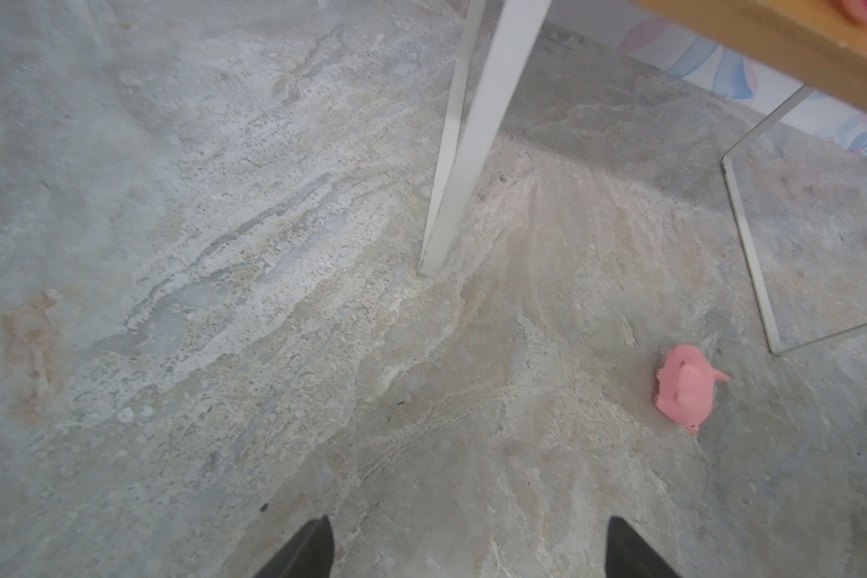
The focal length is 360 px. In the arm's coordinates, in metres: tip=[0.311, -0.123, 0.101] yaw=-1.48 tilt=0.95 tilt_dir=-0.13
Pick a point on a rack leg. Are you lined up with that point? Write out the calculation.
Rack leg: pixel (461, 166)
Where the gripper would land if lowered straight down: (415, 523)
Gap right in the image ~ -0.002 m
Gap up in the image ~ 0.126 m
Image right, in the arm's axes = (cos(yaw), sin(yaw)) = (cos(-1.48), sin(-1.48)) = (0.091, -0.996)
Image up, in the arm's axes = (-sin(yaw), cos(yaw)) = (0.996, 0.091)
Move = gap right * image right + gap up * image up = -0.002 * (0.091, -0.996) + 0.126 * (0.996, 0.091) = (0.125, 0.013) m
Goal = tip + move = (0.311, -0.123) + (0.125, 0.013) = (0.436, -0.110) m
Length of the move = sqrt(0.125**2 + 0.013**2) = 0.126 m
Lined up (within 0.02 m)? 0.126 >= 0.02, so no
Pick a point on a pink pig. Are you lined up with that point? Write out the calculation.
Pink pig: pixel (684, 385)
Where the gripper would land if lowered straight down: (415, 523)
Gap right in the image ~ 0.155 m
Gap up in the image ~ 0.067 m
Image right, in the arm's axes = (cos(yaw), sin(yaw)) = (cos(-1.48), sin(-1.48)) = (0.091, -0.996)
Image up, in the arm's axes = (-sin(yaw), cos(yaw)) = (0.996, 0.091)
Move = gap right * image right + gap up * image up = 0.155 * (0.091, -0.996) + 0.067 * (0.996, 0.091) = (0.081, -0.148) m
Goal = tip + move = (0.311, -0.123) + (0.081, -0.148) = (0.392, -0.271) m
Length of the move = sqrt(0.081**2 + (-0.148)**2) = 0.169 m
Lined up (within 0.02 m)? 0.169 >= 0.02, so no
